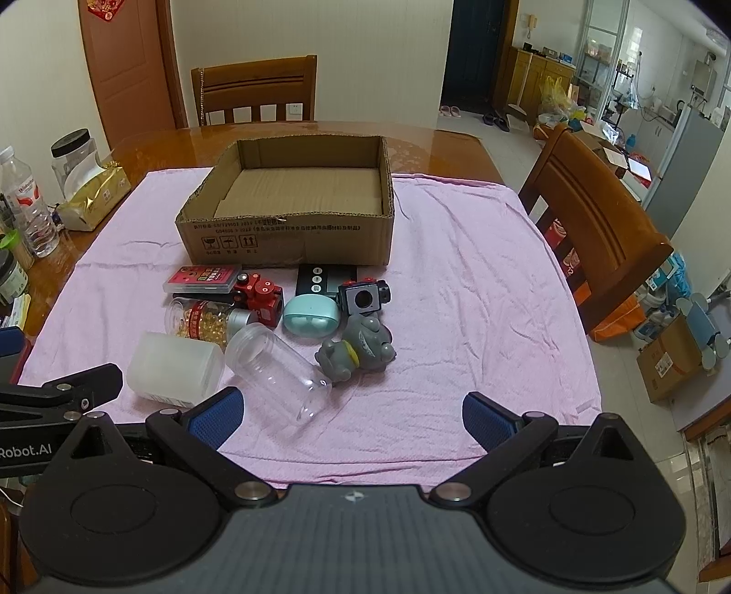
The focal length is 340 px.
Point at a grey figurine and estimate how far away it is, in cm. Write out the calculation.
Pixel: (366, 347)
Edges: (330, 378), (384, 326)
Apparent size = √((384 − 330)² + (378 − 326)²) = 75 px
Real size ≈ 6.8 cm
Depth = focal length × real size ÷ apparent size = 340 × 6.8 ÷ 75 = 30.8 cm
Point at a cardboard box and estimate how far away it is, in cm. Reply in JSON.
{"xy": [283, 201], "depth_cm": 46.5}
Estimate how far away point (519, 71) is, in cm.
256.0
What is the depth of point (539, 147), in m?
2.615
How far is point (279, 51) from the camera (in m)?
1.600
